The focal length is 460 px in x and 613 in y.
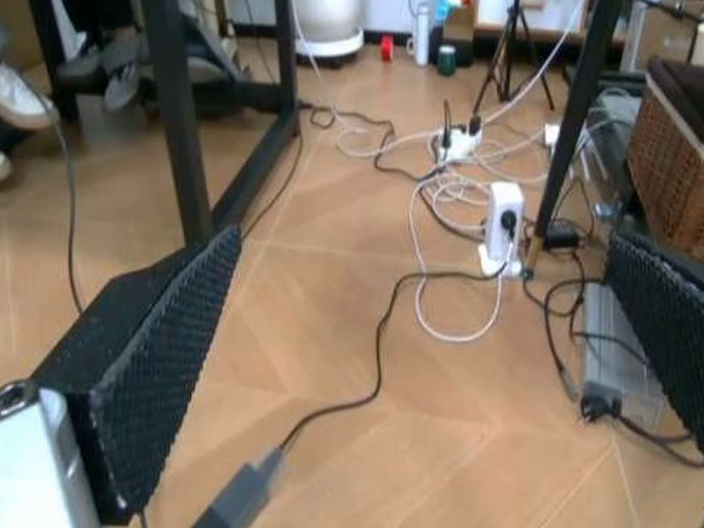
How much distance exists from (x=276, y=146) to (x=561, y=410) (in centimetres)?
101.5

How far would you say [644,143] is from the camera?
107.9cm

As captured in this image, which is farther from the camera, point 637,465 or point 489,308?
point 489,308

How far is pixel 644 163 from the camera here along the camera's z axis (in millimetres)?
1064

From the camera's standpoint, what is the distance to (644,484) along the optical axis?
0.74 meters

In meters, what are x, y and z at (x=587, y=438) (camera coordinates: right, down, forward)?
(0.423, 0.234, 0.801)

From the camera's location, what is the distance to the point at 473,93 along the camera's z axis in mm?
1984

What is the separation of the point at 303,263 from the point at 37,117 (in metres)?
0.92

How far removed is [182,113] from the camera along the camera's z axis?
0.95m

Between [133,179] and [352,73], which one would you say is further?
[352,73]

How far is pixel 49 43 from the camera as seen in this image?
1.73 metres

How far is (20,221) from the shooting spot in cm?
135.8

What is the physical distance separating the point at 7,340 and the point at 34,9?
109.1cm

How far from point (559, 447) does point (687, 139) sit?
1.737ft

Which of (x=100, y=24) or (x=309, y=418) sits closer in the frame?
(x=309, y=418)

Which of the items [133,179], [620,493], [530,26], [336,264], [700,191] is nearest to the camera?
[620,493]

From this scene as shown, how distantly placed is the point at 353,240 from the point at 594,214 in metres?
0.65

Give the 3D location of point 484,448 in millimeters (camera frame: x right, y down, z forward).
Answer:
(234, 241, 797)

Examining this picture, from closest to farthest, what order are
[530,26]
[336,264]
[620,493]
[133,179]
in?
[620,493] → [336,264] → [133,179] → [530,26]

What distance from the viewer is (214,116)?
1.85 m

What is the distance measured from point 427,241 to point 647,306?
3.695 feet

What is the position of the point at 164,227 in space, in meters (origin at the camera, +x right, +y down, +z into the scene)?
(-0.508, -0.076, 1.308)

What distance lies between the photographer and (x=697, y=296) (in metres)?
0.09
